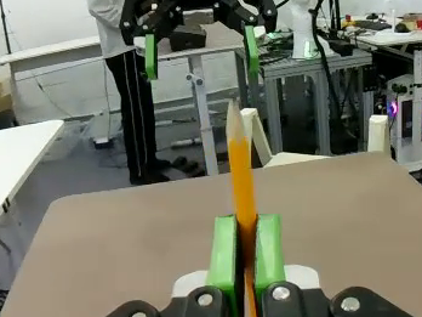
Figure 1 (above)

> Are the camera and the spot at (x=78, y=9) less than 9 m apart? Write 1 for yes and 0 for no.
1
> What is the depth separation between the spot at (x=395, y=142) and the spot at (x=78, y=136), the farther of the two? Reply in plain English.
Depth-wise, the spot at (x=78, y=136) exceeds the spot at (x=395, y=142) by 1.38 m.
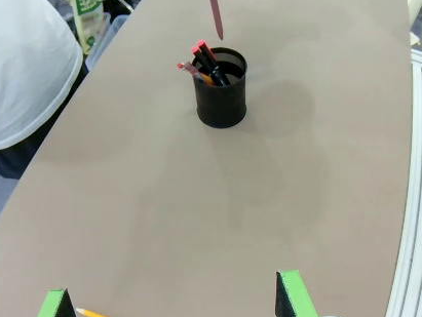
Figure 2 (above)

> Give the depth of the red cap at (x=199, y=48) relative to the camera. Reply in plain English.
The red cap at (x=199, y=48) appears at a camera distance of 0.54 m.
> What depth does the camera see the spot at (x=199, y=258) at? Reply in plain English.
Seen from the camera, the spot at (x=199, y=258) lies at a depth of 0.49 m.
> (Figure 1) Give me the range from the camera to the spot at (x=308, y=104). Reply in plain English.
In camera coordinates, the spot at (x=308, y=104) has a depth of 2.98 m.
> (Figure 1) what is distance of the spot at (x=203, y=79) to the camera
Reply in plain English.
As far as I can tell, the spot at (x=203, y=79) is 2.30 m from the camera.
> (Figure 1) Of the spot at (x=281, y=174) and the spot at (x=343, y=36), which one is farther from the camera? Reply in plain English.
Ranking the spot at (x=343, y=36) and the spot at (x=281, y=174) by depth, the farther comes out as the spot at (x=343, y=36).
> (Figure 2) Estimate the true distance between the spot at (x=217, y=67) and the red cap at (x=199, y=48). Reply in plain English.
The red cap at (x=199, y=48) lies at a distance from the spot at (x=217, y=67) of about 0.04 m.
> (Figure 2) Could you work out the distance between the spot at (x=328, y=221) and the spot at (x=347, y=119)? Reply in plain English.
The real-world distance between the spot at (x=328, y=221) and the spot at (x=347, y=119) is approximately 0.19 m.
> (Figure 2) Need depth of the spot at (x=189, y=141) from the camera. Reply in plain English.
Along the camera's viewing axis, the spot at (x=189, y=141) is 0.59 m out.
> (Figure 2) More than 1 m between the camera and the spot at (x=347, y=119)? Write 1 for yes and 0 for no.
0
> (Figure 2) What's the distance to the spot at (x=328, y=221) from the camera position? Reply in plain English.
As far as I can tell, the spot at (x=328, y=221) is 0.51 m from the camera.
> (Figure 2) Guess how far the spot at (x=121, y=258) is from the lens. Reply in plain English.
The spot at (x=121, y=258) sits 0.50 m from the camera.
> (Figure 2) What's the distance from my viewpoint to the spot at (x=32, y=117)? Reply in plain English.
Along the camera's viewing axis, the spot at (x=32, y=117) is 0.74 m out.
